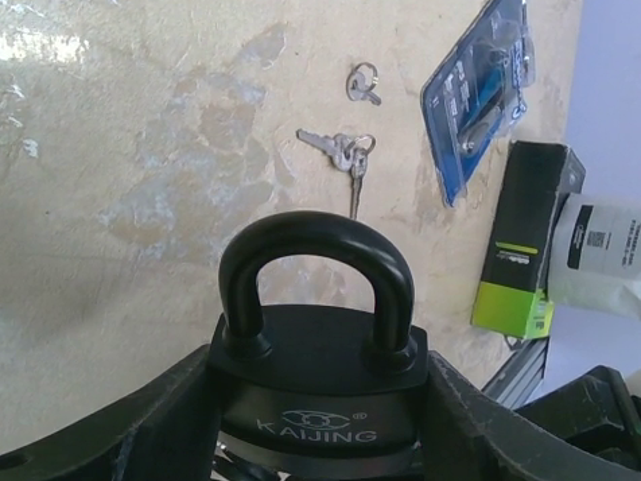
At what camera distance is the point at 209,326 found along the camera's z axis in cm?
22.9

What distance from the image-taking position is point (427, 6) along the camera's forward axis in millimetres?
328

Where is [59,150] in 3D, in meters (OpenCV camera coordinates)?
(-0.080, -0.028, 0.167)

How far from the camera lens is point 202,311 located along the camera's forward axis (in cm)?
22.5

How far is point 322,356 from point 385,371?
1.5 cm

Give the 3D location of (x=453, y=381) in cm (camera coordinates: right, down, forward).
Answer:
(2.8, 3.0, 10.7)

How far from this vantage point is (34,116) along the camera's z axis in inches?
6.29

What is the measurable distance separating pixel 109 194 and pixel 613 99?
669mm

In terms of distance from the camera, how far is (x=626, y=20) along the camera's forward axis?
24.82 inches

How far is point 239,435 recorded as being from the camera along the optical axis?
0.13 m

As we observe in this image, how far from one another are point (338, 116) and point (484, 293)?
0.28 m

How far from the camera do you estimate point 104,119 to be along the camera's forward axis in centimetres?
17.7

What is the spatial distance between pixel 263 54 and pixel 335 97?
0.181 feet

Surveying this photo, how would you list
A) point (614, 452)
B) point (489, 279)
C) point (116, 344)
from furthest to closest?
point (489, 279) > point (116, 344) > point (614, 452)

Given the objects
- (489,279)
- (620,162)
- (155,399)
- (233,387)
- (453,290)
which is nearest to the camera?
(155,399)

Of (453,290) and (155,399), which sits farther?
(453,290)

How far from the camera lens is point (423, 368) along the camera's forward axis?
4.73 inches

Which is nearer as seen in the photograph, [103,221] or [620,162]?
[103,221]

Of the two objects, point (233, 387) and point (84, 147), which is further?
point (84, 147)

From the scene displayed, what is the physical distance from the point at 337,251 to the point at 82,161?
109mm

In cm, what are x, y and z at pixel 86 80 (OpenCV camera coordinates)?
(-7.3, -5.0, 17.0)

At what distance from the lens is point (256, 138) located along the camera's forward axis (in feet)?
0.76

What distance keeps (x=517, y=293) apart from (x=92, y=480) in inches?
18.08
